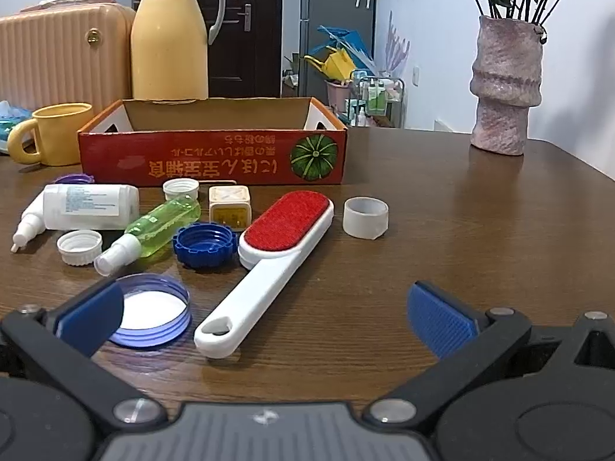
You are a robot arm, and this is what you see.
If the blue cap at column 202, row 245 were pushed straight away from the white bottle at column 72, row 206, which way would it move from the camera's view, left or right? right
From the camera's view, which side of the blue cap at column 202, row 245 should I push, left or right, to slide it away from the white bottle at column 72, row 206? left
